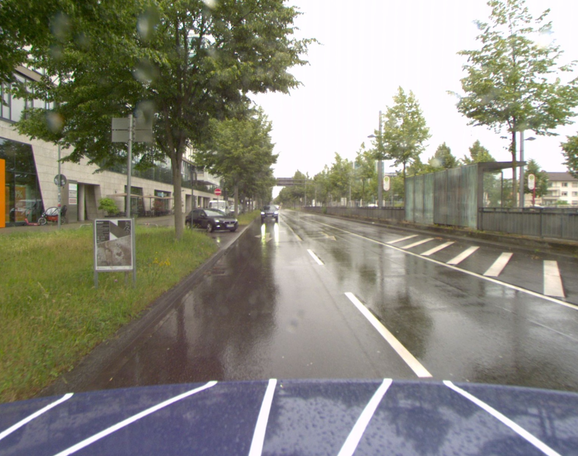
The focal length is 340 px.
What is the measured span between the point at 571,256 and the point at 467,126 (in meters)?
5.97

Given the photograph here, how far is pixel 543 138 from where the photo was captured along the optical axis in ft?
38.6

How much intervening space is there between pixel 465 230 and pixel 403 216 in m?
6.65

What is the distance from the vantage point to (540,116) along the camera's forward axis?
11133 mm

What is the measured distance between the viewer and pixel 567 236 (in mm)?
9632

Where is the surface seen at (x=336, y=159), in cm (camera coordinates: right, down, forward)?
(570, -839, 4132)

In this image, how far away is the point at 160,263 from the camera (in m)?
8.28

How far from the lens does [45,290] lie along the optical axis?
18.0ft

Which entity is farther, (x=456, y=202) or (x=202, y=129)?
(x=456, y=202)

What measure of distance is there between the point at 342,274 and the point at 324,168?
45125 mm

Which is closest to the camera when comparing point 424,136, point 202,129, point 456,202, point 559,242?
point 559,242

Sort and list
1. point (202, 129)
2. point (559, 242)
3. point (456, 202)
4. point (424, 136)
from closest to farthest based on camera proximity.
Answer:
point (559, 242) → point (202, 129) → point (456, 202) → point (424, 136)

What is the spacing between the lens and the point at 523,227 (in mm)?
11262

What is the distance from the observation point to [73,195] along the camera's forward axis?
25.7 m

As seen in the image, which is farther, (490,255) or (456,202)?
(456,202)

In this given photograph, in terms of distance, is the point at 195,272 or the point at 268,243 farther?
the point at 268,243

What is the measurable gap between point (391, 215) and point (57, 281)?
20474 millimetres

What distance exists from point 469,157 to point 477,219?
146ft

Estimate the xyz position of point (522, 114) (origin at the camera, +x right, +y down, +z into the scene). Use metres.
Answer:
(7.09, -3.49, 10.56)

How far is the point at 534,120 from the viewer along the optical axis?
36.8 feet

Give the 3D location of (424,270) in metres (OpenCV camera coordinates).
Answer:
(3.39, 1.05, 8.83)

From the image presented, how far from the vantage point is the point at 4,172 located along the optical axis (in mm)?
19132

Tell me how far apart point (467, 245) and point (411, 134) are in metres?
10.2
